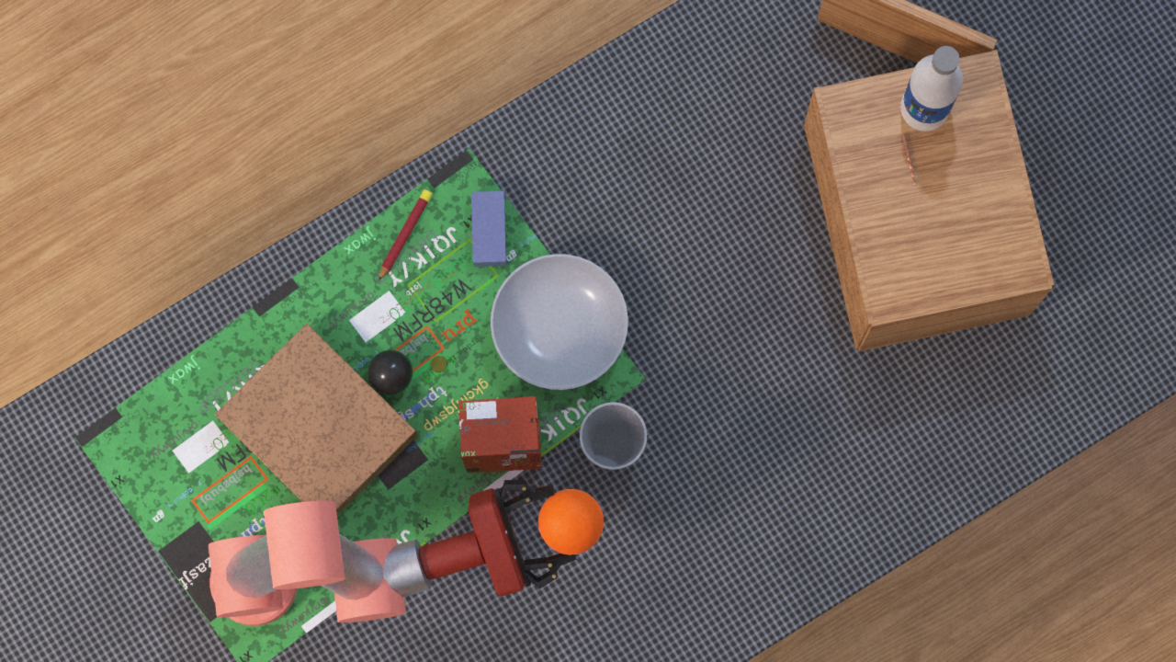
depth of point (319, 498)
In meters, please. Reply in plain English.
I'd estimate 3.70 metres.

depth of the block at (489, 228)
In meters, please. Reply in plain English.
I'd estimate 3.77 metres.

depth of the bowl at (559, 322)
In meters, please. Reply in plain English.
I'd estimate 3.77 metres.

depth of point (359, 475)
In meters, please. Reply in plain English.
I'd estimate 3.70 metres.

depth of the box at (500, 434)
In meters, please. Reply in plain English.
I'd estimate 3.59 metres.

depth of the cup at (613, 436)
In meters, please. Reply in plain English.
I'd estimate 3.75 metres.

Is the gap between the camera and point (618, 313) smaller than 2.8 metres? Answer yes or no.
no

